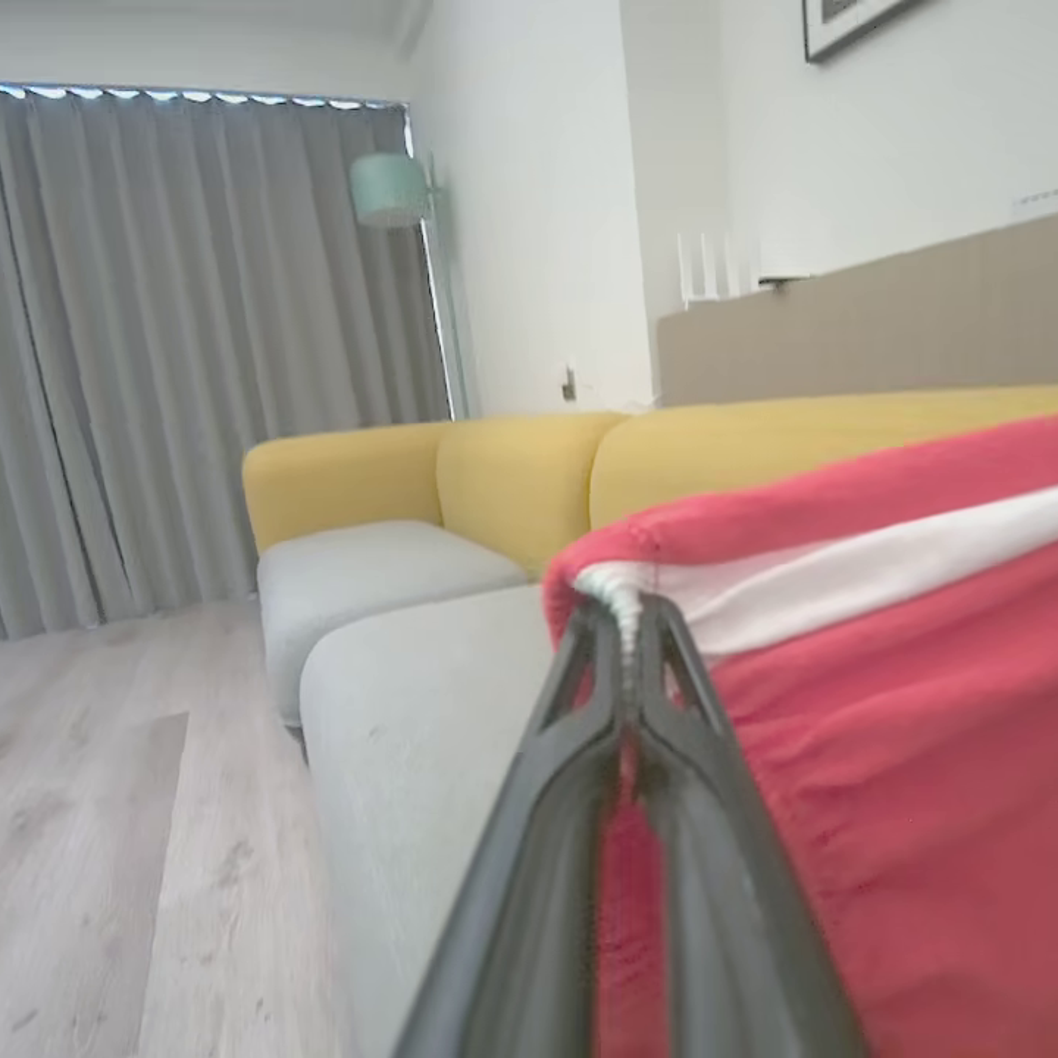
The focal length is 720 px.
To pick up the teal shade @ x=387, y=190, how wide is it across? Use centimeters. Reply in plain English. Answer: The teal shade @ x=387, y=190 measures 28.0 cm across.
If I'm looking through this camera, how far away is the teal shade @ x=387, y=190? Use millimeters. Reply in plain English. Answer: From the viewpoint of this photo, the teal shade @ x=387, y=190 is 2603 mm away.
